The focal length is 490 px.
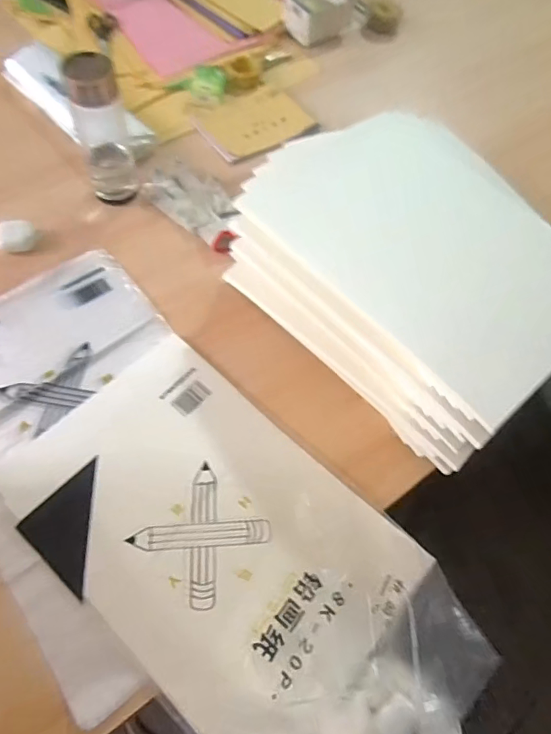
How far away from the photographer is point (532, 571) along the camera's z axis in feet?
4.347

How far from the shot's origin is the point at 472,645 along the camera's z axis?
1.431 feet

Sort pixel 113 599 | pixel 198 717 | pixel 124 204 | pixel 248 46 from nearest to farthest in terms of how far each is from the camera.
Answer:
pixel 198 717 < pixel 113 599 < pixel 124 204 < pixel 248 46

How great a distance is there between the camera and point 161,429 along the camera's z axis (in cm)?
55.8

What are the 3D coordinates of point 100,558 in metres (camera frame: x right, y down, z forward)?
(-0.176, 0.193, 0.489)

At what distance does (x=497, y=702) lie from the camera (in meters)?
1.127

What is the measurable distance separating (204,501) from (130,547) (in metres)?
0.087

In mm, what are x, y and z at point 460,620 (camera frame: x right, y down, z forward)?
(171, 234, 448)

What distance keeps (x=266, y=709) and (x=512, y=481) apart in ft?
4.068

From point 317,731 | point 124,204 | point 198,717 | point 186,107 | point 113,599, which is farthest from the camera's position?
point 186,107

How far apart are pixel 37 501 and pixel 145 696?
0.217 m

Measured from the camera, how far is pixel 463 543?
1.298 metres

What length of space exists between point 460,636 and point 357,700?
14.3 centimetres

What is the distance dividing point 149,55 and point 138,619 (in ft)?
3.094

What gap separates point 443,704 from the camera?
1.241 ft

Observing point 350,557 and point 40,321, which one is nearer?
point 350,557

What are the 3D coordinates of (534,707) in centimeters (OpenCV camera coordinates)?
(60.5, 79.6, 113.5)

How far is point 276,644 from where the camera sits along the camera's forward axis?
45.0 cm

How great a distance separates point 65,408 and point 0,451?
0.080m

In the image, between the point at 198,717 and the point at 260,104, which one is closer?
the point at 198,717

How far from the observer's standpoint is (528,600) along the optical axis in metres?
1.277

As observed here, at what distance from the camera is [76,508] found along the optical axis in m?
0.508

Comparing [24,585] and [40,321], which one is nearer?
[24,585]
